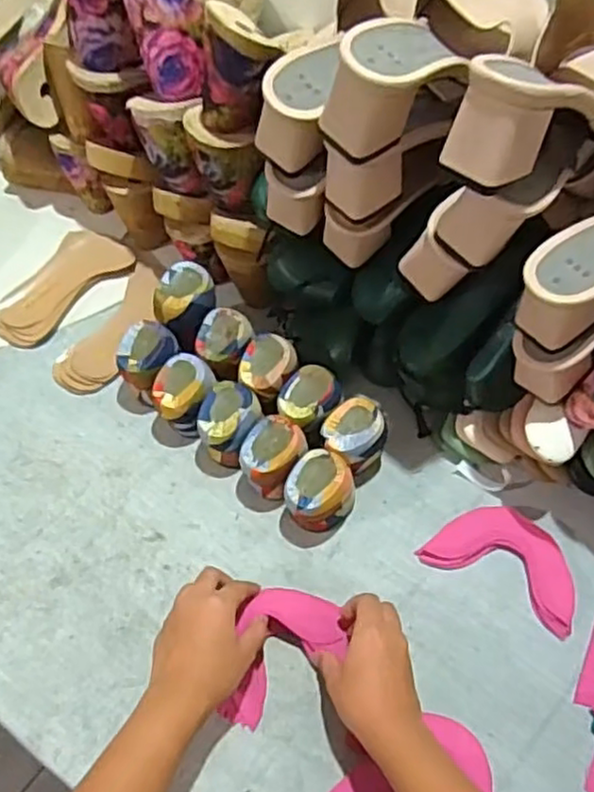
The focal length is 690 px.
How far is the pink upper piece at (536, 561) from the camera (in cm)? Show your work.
Edge pixels: (418, 549), (570, 634)
Actual size ≈ 15.8 cm
Size in pixels = sqrt((570 - 418)^2 + (634 - 549)^2) = 174 px
Distance from the camera = focal length * actual size / size in pixels = 690 * 15.8 / 174 = 62.7 cm
